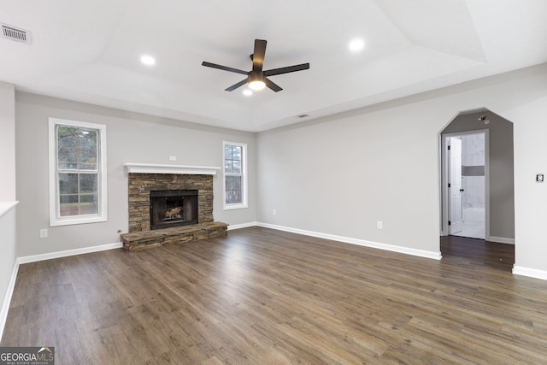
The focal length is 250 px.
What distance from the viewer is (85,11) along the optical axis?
2428 millimetres

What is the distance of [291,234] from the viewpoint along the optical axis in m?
5.89

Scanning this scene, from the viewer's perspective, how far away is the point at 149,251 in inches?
178

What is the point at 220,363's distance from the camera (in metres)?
1.72

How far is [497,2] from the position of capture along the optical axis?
84.7 inches

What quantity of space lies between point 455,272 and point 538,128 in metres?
2.07

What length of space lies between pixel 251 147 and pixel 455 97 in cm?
469

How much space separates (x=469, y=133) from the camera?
5254mm

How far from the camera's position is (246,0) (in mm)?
2510

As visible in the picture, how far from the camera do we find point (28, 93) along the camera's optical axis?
397cm

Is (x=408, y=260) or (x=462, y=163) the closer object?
(x=408, y=260)

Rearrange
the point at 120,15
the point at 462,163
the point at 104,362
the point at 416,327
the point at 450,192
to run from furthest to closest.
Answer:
the point at 462,163
the point at 450,192
the point at 120,15
the point at 416,327
the point at 104,362

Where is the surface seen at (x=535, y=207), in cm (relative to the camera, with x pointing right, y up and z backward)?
(329, -31, -320)

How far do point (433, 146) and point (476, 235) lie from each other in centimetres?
307

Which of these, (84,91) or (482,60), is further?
(84,91)

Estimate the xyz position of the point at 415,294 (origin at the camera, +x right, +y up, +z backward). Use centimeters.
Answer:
(153, -120, -274)

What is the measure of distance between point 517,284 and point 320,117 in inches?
159

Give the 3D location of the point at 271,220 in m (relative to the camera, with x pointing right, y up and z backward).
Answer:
(-0.06, -0.99, -6.72)

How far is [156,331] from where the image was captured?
2096 mm

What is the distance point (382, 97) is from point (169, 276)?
4200 millimetres

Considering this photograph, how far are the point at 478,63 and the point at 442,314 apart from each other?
2.92 meters

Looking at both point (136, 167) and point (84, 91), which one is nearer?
point (84, 91)

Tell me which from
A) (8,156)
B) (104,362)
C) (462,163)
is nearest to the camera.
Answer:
(104,362)
